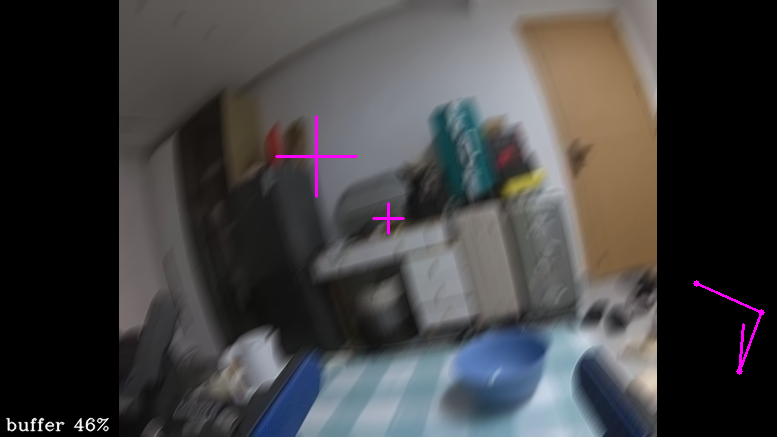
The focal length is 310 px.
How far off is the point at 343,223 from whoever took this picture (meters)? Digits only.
2.43

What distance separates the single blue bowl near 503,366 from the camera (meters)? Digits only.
0.49

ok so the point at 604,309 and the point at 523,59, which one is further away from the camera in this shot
point at 523,59

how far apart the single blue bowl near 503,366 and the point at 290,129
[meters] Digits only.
2.54

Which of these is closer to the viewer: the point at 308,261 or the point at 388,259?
point at 388,259

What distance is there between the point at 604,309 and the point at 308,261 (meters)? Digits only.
1.97

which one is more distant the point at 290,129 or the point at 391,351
point at 290,129

